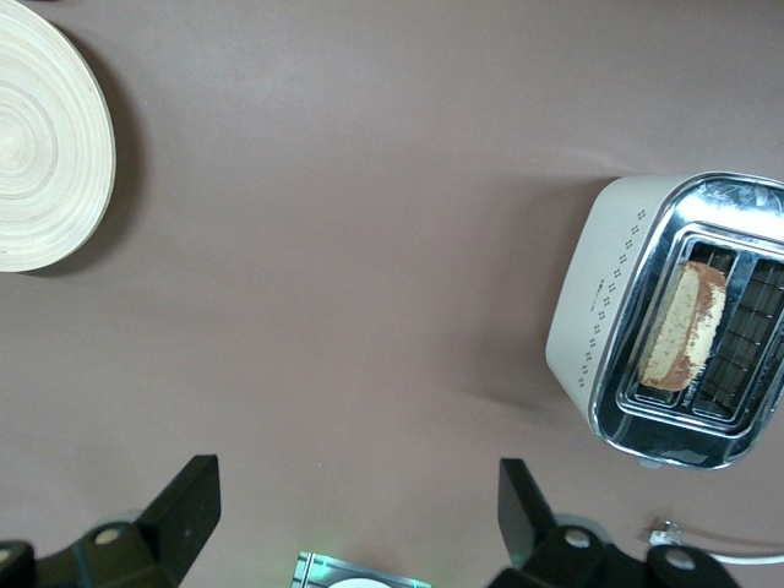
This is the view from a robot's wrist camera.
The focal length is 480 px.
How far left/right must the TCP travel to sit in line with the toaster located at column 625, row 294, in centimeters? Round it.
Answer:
Right: 20cm
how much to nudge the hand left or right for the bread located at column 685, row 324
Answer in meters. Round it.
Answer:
Right: 0.23m
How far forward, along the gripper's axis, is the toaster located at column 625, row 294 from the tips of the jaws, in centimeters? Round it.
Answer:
Approx. 23cm
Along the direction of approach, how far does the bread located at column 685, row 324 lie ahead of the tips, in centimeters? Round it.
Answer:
Approx. 19cm
